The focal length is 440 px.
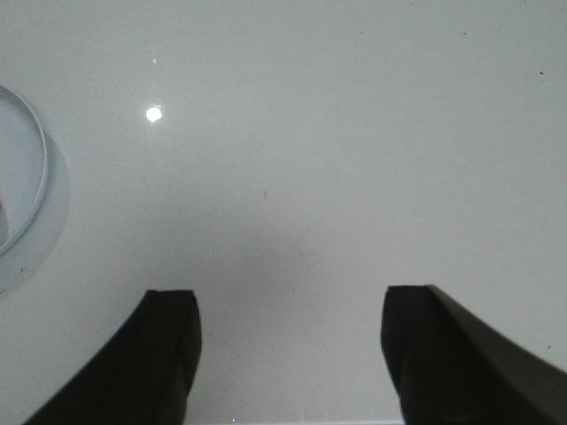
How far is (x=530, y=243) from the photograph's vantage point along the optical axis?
1.173 feet

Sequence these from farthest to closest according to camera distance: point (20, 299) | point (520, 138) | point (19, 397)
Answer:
1. point (520, 138)
2. point (20, 299)
3. point (19, 397)

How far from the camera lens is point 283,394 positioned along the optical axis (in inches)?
12.59

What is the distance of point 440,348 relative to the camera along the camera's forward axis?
0.088 m

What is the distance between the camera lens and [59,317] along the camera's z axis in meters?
0.336

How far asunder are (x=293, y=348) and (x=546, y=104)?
12.28 inches

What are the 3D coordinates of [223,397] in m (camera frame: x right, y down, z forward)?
(-0.041, 0.141, 0.319)

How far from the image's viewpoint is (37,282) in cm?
34.4

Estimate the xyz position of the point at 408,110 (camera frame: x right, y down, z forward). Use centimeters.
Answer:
(11.6, -8.3, 39.6)

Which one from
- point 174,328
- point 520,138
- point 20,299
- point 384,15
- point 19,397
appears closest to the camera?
point 174,328

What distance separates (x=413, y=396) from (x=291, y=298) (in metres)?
0.255

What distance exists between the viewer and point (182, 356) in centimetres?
9.5

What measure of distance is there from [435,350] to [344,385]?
0.841ft

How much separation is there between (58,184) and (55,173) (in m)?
0.011

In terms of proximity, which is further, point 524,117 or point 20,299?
point 524,117

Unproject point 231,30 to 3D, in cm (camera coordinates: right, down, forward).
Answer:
(-4.7, -16.5, 42.1)

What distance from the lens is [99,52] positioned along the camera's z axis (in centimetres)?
41.1

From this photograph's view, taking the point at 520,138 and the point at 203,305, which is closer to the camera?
the point at 203,305

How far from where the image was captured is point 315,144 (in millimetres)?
384

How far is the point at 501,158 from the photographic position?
0.382m

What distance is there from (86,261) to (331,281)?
19.6 centimetres

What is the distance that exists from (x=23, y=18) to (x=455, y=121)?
0.418 meters

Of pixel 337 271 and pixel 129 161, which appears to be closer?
pixel 337 271
